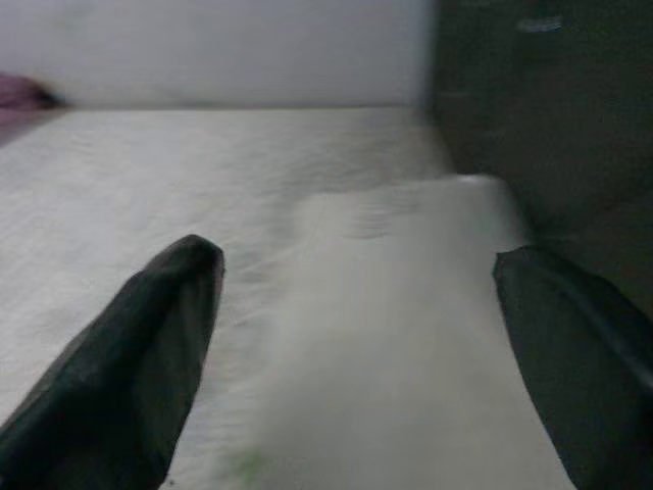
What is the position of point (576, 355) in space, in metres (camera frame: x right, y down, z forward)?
(0.043, 0.020, 0.071)

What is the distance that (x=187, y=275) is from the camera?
3.12 inches

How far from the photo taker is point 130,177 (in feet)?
3.08

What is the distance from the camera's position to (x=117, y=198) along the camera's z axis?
0.87 metres

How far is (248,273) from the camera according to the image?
682 mm

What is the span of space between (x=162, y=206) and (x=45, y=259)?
225mm

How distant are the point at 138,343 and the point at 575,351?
7.2cm

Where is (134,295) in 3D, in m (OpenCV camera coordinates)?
(-0.032, 0.009, 0.070)

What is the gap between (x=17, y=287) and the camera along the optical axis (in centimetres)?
64.4

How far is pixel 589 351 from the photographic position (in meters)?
0.07

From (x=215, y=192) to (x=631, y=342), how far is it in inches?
34.62

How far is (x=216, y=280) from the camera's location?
0.321 ft

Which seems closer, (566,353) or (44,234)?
(566,353)

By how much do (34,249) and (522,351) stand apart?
2.752 ft

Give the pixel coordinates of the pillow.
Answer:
[408, 307]

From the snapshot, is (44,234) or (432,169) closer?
(44,234)

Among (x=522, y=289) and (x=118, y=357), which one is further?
(x=522, y=289)

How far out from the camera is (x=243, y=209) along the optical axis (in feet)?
2.74
